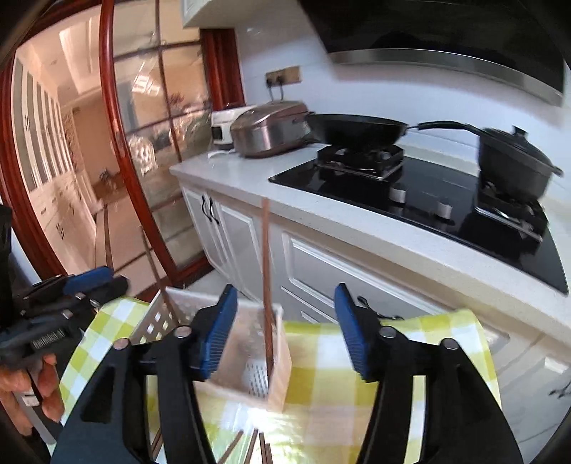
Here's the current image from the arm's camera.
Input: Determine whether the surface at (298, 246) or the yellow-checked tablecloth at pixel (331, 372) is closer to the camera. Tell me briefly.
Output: I'd say the yellow-checked tablecloth at pixel (331, 372).
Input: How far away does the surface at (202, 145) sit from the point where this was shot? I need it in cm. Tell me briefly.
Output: The camera is 132.3 cm from the surface at (202, 145).
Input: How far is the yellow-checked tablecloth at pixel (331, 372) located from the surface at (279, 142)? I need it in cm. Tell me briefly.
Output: Just about 79.2 cm.
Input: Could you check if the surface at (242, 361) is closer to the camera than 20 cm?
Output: nope
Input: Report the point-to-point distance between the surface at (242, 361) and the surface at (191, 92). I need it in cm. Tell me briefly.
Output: I'd say 148.3 cm.
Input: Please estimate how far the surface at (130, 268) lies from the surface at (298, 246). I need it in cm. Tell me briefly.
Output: They're about 189.3 cm apart.
